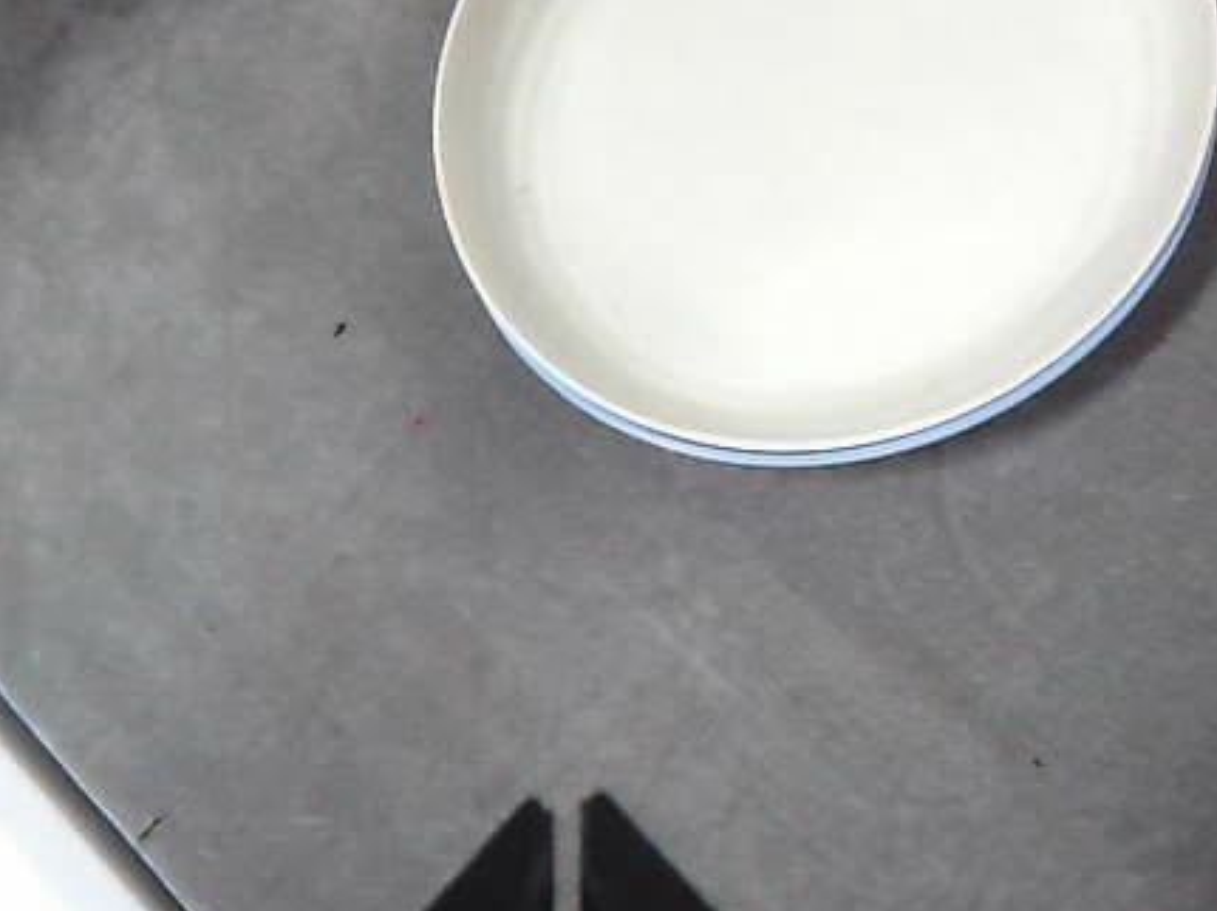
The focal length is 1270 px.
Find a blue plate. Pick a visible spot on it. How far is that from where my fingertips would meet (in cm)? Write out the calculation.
Where the fingertips would meet: at (570, 840), depth ~ 12.3 cm
Blue plate: at (805, 459), depth ~ 32.1 cm
Forward = object depth - fingertip depth = 32.1 - 12.3 = 19.8 cm
Right of the fingertips ~ 6.1 cm
Down from the fingertips ~ -4.8 cm
Total distance = sqrt(forward**2 + right**2 + down**2) = sqrt(19.8**2 + 6.1**2 + (-4.8)**2) = 21.3 cm
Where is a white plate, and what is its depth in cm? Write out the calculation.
Location: (827, 137)
Edges: (434, 162), (1209, 162)
Size in the image = 1209 - 434 = 775 px
True size ~ 19.9 cm
Distance = focal length * true size / size in the image = 1270 * 19.9 / 775 = 32.6 cm
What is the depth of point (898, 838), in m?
0.308
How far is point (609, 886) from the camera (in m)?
0.101
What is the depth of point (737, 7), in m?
0.375
